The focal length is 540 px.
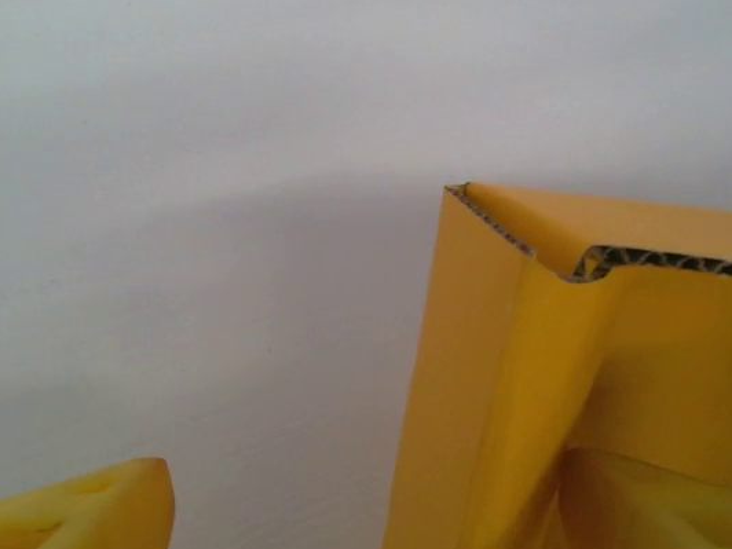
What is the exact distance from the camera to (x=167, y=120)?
0.572 feet

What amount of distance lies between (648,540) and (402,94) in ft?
0.532

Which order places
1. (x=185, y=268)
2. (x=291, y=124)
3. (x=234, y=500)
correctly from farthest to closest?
(x=291, y=124) → (x=185, y=268) → (x=234, y=500)

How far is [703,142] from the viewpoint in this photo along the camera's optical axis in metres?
0.206

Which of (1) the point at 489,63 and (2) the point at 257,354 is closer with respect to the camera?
(2) the point at 257,354

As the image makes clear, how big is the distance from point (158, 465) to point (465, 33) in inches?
7.61

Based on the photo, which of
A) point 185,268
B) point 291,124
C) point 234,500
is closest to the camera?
point 234,500

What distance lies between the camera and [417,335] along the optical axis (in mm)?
153

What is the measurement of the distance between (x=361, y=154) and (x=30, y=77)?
0.368ft

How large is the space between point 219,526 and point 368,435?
1.65 inches

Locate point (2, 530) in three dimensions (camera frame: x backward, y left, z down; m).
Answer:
(-0.070, 0.049, 0.034)

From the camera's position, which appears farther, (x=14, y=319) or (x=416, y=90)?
(x=416, y=90)

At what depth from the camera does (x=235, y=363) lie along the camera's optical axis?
14.2 cm

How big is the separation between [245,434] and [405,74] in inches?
5.43

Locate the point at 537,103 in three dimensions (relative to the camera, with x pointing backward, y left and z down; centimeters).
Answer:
(-20.3, -6.3, -6.3)

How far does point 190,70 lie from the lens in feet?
0.607

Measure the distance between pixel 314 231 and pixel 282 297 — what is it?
0.94 inches

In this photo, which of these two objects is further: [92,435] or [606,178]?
[606,178]

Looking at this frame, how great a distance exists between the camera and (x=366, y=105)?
7.47 inches

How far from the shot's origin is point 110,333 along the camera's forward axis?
0.460 feet

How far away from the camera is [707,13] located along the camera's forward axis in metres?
0.244

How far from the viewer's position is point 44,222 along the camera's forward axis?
0.152 metres

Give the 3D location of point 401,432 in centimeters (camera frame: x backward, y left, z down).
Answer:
(-13.9, -0.9, 4.1)
